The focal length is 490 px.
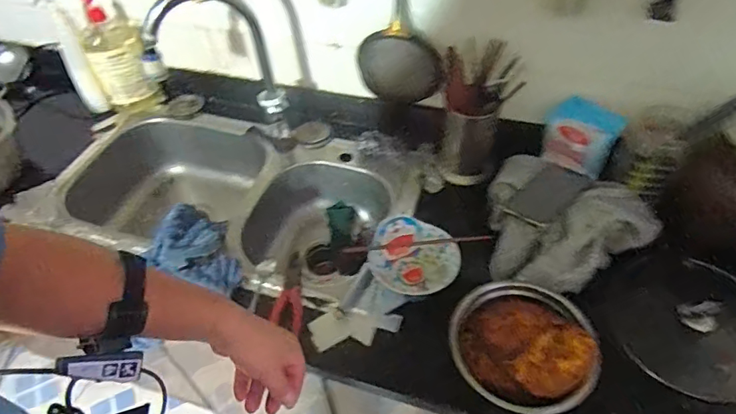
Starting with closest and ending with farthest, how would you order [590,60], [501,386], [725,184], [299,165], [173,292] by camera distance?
[173,292]
[501,386]
[725,184]
[590,60]
[299,165]

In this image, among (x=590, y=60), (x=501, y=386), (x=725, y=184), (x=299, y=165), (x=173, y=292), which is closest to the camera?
(x=173, y=292)

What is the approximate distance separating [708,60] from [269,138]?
753 millimetres

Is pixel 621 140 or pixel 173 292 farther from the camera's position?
pixel 621 140

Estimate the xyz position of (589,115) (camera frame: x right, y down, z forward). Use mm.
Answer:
(395, -164, 882)

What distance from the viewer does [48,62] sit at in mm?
1311

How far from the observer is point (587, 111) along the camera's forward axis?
881 mm

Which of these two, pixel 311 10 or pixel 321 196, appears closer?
pixel 311 10

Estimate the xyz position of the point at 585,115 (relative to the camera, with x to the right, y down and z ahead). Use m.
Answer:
(0.389, -0.163, 0.885)

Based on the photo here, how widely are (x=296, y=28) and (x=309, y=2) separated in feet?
0.273

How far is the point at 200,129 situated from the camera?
115.5cm

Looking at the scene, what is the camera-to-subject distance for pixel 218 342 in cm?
52.7

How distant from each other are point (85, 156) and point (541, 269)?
3.275ft

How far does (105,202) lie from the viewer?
1.210 metres

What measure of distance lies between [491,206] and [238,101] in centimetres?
66.0

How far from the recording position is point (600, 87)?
0.848 metres

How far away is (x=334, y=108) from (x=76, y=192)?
65.8 centimetres

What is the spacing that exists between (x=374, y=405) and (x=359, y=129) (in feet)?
2.542

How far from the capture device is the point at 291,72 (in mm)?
1064

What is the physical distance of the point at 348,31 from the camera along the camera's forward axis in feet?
3.090

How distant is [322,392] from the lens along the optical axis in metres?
1.387

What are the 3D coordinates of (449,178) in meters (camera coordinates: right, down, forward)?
(0.161, -0.057, 0.979)

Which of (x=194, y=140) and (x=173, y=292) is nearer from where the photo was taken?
(x=173, y=292)
